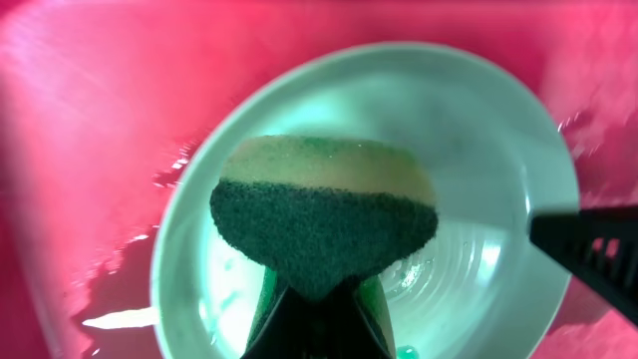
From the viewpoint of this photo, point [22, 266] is 12.0cm away.
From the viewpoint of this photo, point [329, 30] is 12.5cm away.
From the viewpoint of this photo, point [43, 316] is 12.6cm away.
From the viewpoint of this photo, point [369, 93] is 13.0cm away.
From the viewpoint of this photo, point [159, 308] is 13.0cm away.
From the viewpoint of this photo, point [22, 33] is 10.4cm away.
